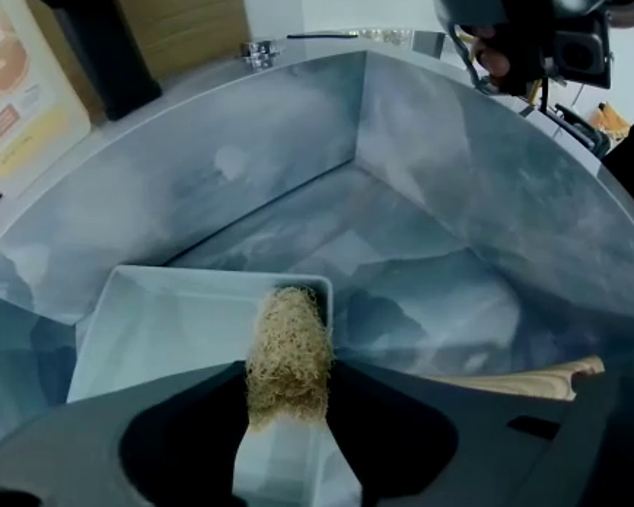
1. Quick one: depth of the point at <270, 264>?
20.3 cm
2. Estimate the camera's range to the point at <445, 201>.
20.5 cm
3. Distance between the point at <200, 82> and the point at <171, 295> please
18.9 cm
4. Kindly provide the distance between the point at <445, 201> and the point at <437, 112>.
8.4 cm
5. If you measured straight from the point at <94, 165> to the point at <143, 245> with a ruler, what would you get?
8.9 cm
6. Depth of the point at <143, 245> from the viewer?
16.6 cm
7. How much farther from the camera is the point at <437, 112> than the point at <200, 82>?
2.9 cm
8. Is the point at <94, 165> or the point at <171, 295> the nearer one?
the point at <94, 165>
